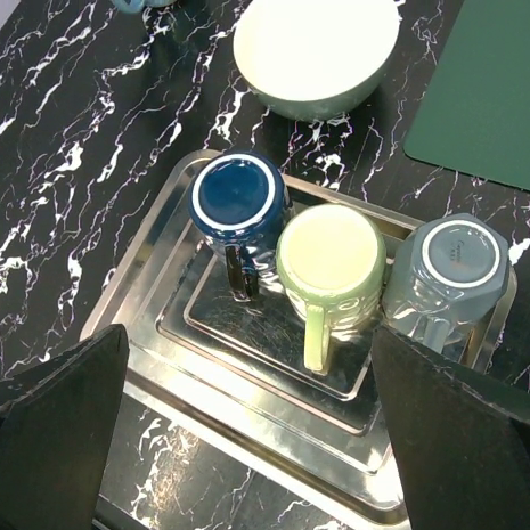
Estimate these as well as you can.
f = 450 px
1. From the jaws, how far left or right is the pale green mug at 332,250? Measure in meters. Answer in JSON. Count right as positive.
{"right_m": 0.060}
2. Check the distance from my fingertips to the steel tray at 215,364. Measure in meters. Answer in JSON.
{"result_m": 0.275}
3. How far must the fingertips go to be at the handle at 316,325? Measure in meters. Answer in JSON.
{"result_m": 0.194}
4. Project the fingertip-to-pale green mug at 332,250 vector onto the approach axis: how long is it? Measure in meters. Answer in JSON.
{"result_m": 0.146}
